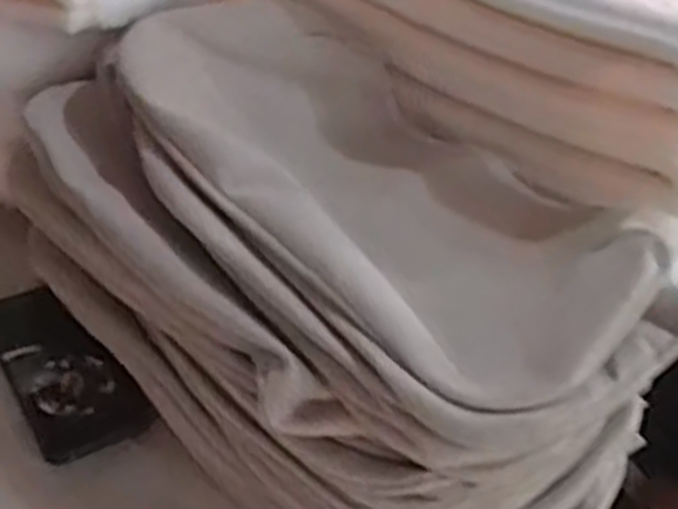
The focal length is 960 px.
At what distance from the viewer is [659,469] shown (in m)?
1.43

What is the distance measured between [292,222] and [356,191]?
0.402 feet

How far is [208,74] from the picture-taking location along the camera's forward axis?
0.77 meters

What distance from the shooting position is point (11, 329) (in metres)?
0.75

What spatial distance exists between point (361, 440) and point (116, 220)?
23.6 centimetres

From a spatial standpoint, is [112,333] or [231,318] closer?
[231,318]

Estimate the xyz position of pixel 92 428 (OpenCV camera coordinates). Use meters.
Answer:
(-0.180, 0.127, 0.700)

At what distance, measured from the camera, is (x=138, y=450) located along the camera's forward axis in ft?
2.29

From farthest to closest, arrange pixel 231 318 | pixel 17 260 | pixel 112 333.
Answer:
pixel 17 260
pixel 112 333
pixel 231 318

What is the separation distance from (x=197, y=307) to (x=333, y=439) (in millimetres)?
130

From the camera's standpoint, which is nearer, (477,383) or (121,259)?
(477,383)

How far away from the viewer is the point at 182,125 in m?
0.67

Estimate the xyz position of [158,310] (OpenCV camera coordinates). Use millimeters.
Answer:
(-124, 38, 657)

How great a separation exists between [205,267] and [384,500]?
193 mm

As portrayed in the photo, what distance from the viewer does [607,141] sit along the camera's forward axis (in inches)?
29.62

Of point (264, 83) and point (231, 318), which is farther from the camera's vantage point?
point (264, 83)

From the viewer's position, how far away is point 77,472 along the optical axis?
0.69 m

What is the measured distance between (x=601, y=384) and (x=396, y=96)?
363 mm

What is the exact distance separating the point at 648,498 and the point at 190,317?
1.06m

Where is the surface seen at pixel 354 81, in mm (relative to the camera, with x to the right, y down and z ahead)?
(13, -148, 824)

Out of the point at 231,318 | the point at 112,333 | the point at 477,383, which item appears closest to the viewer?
the point at 477,383

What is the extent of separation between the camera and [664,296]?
58.8cm

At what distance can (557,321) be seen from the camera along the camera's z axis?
580 mm
